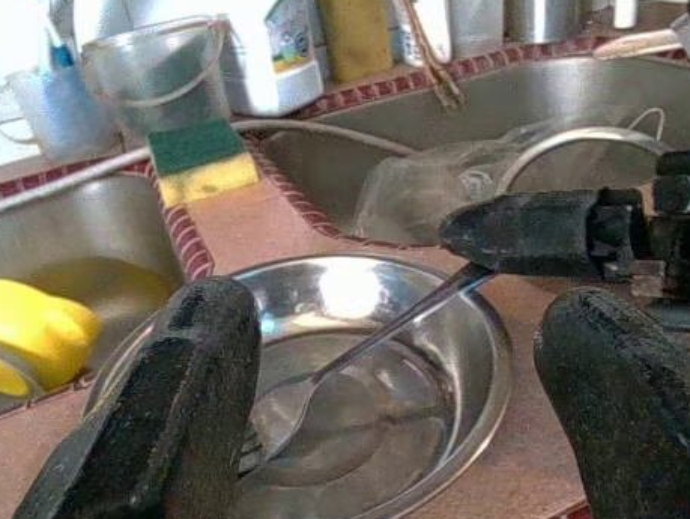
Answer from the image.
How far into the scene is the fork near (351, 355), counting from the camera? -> Roughly 9.3 inches.
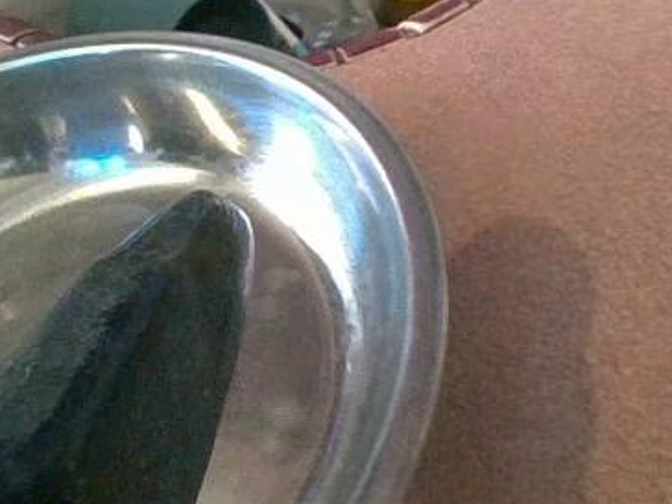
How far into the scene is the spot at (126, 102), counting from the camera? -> Roughly 6.9 inches.
